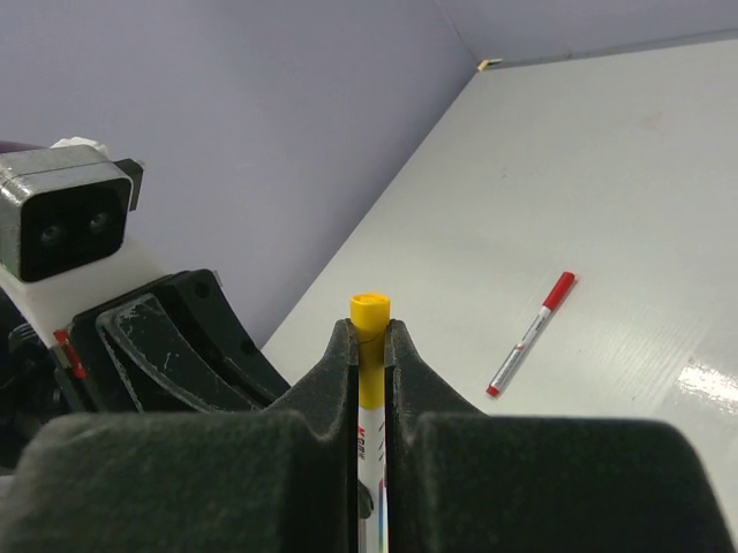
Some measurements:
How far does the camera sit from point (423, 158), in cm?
76.2

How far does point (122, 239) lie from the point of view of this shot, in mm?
186

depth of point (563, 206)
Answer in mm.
504

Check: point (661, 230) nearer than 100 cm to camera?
yep

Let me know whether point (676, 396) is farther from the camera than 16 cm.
yep

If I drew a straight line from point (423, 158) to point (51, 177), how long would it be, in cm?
66.3

